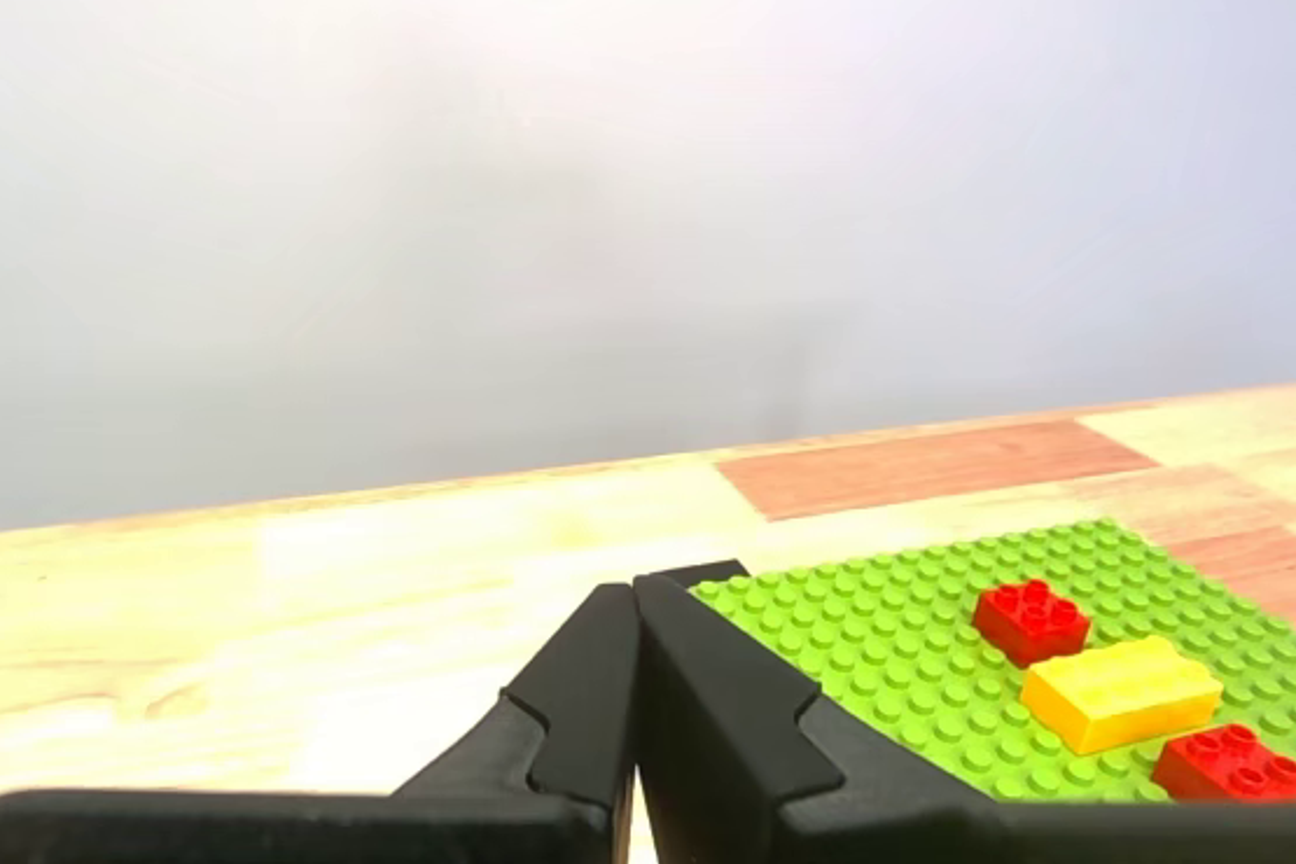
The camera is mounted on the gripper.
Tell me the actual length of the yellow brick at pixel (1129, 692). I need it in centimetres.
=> My estimate is 6.7 centimetres.
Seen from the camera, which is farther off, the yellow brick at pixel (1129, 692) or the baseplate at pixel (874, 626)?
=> the baseplate
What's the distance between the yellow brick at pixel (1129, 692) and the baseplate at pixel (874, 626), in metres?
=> I'd say 0.099 metres.
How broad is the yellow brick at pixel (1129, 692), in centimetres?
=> The yellow brick at pixel (1129, 692): about 3.7 centimetres.
